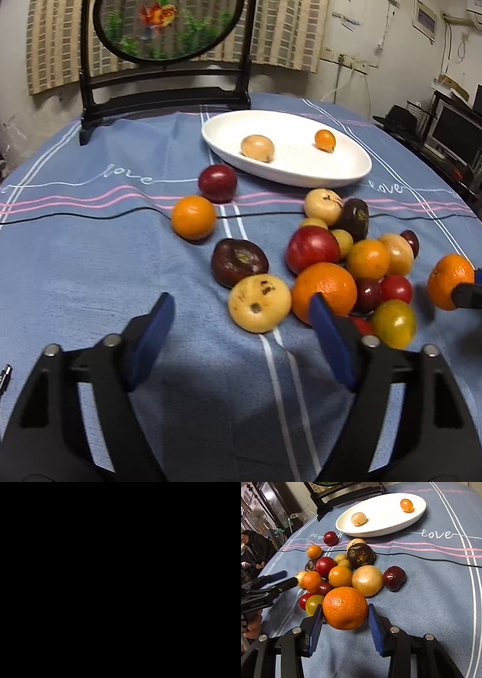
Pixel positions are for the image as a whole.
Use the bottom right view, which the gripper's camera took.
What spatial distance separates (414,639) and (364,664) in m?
0.074

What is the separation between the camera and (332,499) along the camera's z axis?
0.495m

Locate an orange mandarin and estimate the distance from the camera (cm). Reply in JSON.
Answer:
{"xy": [345, 607], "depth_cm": 10.4}

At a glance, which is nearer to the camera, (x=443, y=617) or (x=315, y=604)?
(x=443, y=617)

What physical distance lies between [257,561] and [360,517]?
199.9 centimetres

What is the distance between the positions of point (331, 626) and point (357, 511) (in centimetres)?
37.5

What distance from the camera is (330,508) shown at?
21.55 inches

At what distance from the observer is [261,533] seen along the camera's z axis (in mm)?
1629

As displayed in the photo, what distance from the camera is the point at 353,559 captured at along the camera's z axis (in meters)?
0.199

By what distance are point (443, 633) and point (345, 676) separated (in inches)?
4.72

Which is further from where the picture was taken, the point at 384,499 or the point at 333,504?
the point at 333,504

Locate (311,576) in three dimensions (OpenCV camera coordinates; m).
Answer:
(-0.086, -0.005, 0.195)

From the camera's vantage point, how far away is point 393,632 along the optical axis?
0.257 feet

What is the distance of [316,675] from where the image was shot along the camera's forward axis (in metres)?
0.115

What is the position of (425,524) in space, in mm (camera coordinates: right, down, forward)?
(145, -117, 217)

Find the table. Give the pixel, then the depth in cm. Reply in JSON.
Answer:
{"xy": [299, 543], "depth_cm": 41.8}

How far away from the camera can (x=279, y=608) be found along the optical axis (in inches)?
8.93

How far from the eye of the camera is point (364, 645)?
12.9 centimetres

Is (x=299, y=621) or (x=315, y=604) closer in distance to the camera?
(x=315, y=604)
